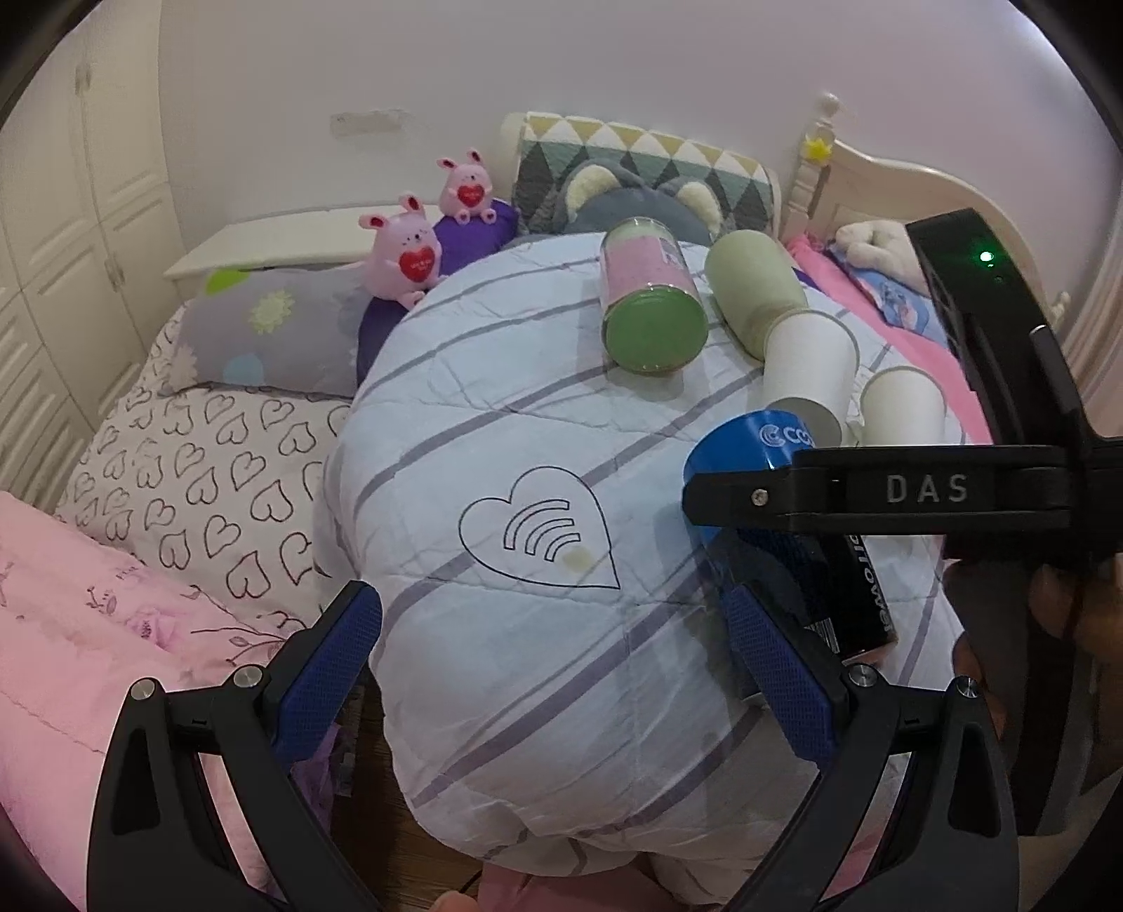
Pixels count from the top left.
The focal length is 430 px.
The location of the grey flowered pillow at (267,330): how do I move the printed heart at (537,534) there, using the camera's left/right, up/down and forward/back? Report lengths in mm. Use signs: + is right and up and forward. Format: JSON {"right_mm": -610, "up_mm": 311, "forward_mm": 576}
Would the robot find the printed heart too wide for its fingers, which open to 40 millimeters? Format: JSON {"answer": true}
